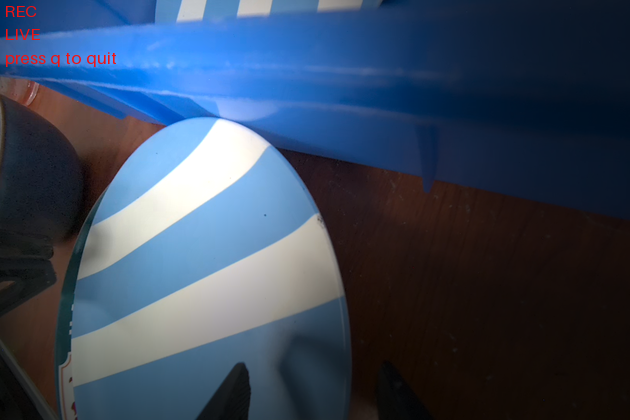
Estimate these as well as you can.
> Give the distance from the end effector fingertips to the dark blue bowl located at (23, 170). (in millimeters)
~255 mm.
